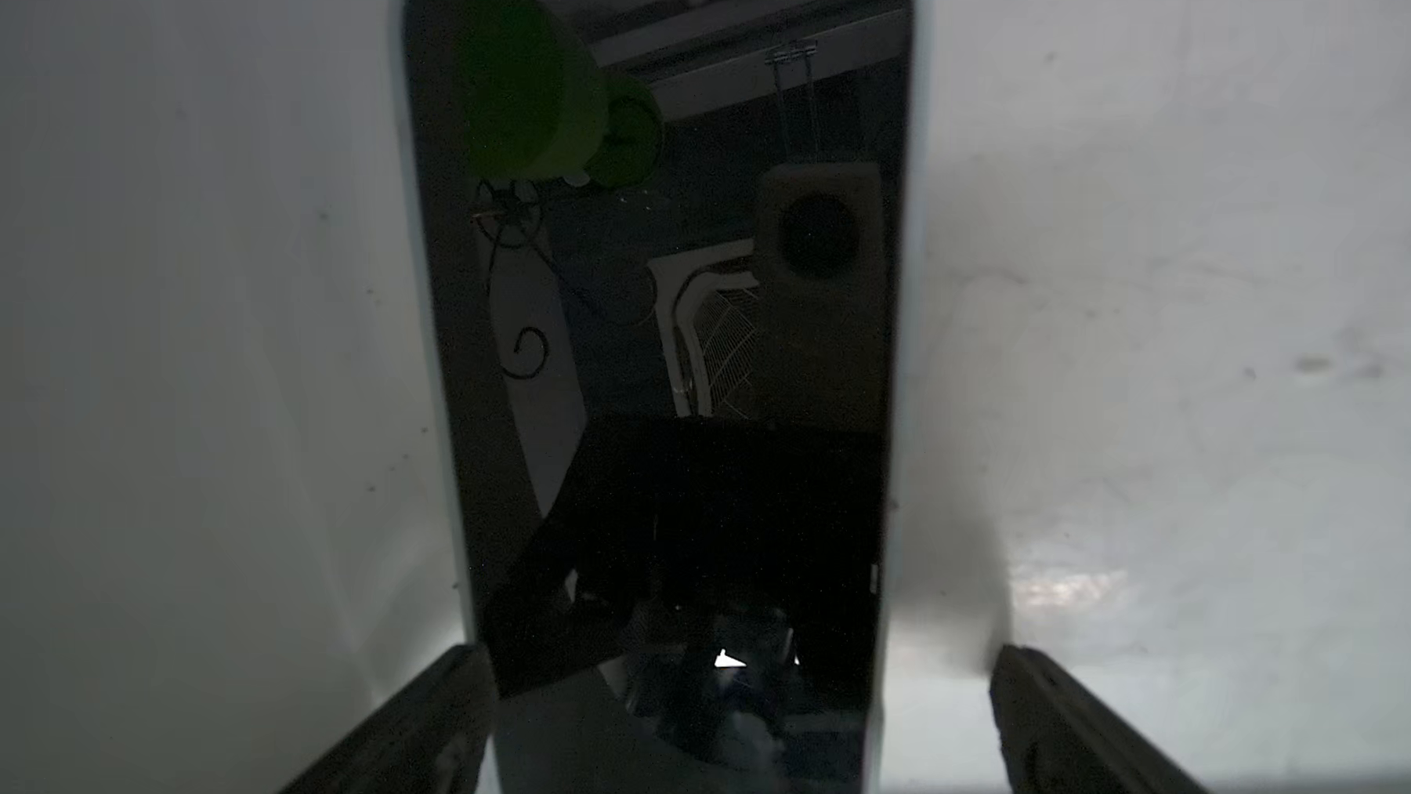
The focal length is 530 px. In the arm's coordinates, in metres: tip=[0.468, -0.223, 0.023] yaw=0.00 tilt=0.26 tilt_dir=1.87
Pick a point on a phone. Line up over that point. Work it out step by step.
Phone: pixel (660, 87)
Where the gripper would land: (747, 658)
Error right in the picture ≈ -0.012 m
Error up in the picture ≈ 0.093 m
Picture right, in the arm's axes = (cos(yaw), sin(yaw)) = (cos(0.00), sin(0.00)) = (1.000, 0.000)
Picture up, in the arm's axes = (-sin(yaw), cos(yaw)) = (0.000, 1.000)
Move = error right · picture right + error up · picture up = -0.012 · (1.000, 0.000) + 0.093 · (0.000, 1.000) = (-0.012, 0.093) m
Target = tip + move = (0.468, -0.223) + (-0.012, 0.093) = (0.456, -0.130) m
Distance to move = √((-0.012)² + 0.093²) = 0.094 m
Already lined up (within 0.02 m)? 0.094 ≥ 0.02, so no
